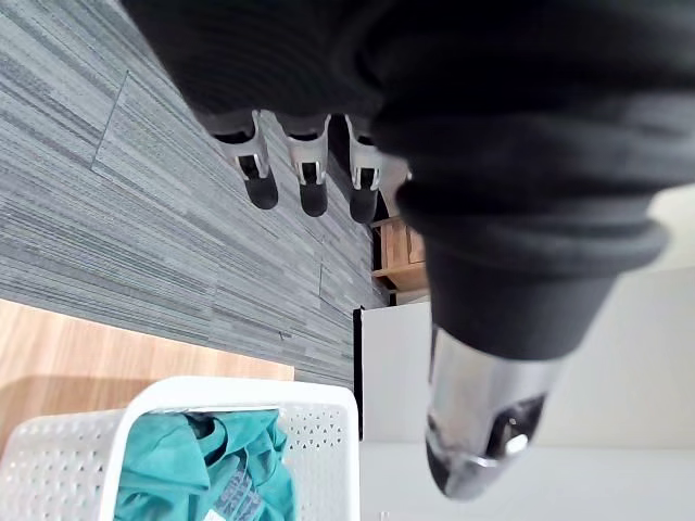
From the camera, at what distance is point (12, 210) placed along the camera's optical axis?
0.562m

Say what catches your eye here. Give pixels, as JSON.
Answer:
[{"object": "teal garment", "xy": [206, 472]}]

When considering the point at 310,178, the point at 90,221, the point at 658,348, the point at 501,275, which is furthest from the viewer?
the point at 658,348

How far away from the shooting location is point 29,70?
2.011 feet

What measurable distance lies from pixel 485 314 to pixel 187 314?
3.036 ft

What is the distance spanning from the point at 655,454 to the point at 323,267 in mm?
1471

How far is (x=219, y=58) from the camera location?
0.065 m

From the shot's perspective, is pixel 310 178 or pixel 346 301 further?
pixel 346 301

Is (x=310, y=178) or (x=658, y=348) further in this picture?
(x=658, y=348)

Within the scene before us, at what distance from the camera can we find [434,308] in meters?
0.073

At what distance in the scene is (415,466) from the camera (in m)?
1.267

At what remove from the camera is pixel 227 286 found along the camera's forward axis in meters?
0.995

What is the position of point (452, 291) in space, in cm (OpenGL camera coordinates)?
(1.9, -0.4, -6.6)

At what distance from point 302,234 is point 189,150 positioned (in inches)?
23.14

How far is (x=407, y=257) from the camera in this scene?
205.9 centimetres

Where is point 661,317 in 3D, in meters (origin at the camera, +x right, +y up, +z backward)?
(1.257, -0.187, -1.342)

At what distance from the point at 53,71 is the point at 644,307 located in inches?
80.27

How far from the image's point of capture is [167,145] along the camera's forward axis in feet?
2.895
